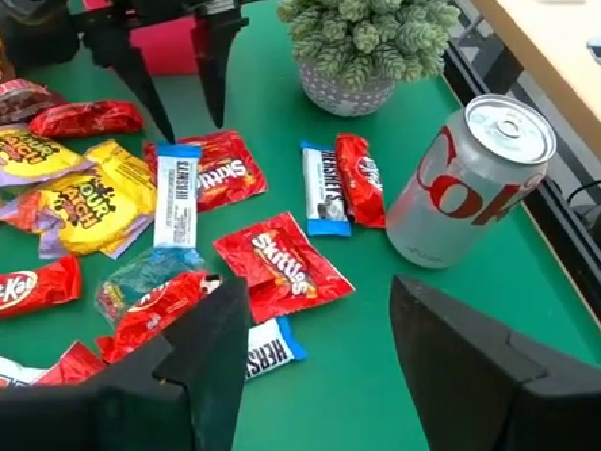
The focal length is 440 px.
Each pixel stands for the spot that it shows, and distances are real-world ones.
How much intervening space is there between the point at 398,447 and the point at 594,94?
1.392ft

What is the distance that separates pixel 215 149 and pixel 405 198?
0.158m

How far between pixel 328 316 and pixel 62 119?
0.249 metres

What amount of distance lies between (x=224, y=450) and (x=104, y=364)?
19.7 centimetres

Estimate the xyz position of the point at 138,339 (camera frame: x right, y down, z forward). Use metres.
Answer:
(-0.097, 0.068, 0.256)

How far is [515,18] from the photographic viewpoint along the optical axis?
544 mm

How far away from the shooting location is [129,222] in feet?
1.003

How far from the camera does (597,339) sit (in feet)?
1.110

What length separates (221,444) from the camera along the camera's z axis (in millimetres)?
77

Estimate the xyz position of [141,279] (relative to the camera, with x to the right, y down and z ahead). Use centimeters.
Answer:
(-10.7, 3.6, 28.9)

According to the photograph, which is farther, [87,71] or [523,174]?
[87,71]

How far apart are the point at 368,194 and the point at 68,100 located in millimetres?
266

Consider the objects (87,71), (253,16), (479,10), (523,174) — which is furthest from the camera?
(479,10)

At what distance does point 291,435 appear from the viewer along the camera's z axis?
0.259m

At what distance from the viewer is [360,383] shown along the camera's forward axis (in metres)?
0.285

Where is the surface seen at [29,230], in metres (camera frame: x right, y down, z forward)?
(-0.182, 0.004, 0.283)

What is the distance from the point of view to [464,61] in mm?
486

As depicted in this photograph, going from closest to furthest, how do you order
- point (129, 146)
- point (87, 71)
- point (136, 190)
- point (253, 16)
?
point (136, 190), point (129, 146), point (87, 71), point (253, 16)

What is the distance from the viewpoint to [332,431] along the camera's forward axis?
26.5 centimetres

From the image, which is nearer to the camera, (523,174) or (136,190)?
(523,174)

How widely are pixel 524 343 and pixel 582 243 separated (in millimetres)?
358

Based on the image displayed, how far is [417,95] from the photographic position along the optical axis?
46.2cm

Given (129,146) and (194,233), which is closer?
(194,233)
